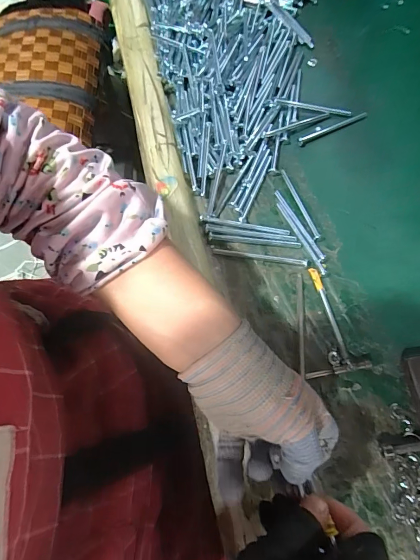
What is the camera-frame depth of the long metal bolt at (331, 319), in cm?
36.1
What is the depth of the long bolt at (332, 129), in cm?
45.1
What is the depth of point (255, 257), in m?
0.383
